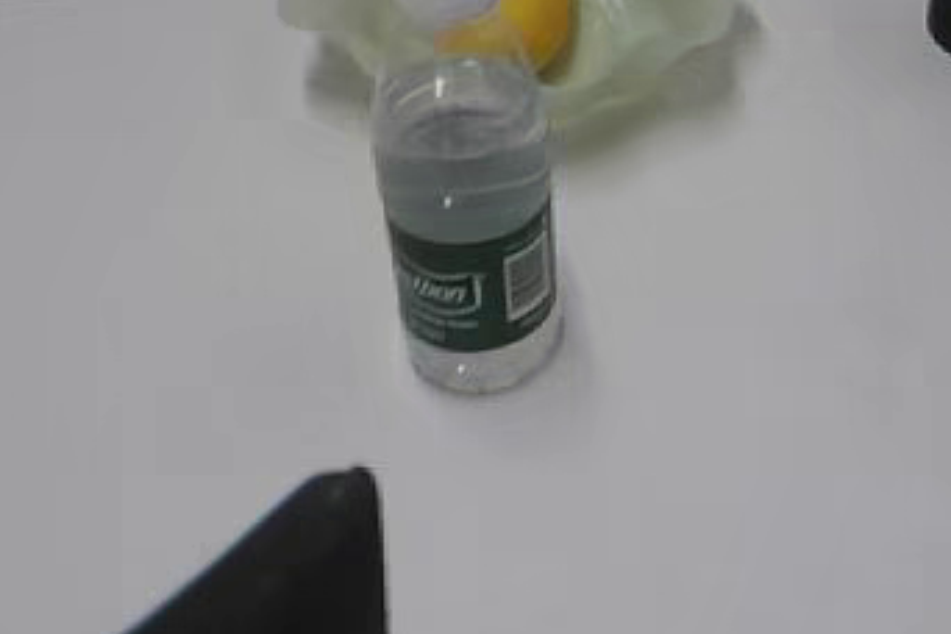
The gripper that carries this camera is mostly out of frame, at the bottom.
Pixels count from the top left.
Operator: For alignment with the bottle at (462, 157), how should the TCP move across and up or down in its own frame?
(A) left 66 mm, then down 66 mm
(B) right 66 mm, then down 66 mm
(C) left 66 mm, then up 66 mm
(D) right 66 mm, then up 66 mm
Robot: (A)
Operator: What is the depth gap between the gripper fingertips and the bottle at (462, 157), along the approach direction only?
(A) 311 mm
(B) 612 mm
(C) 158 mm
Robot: (A)
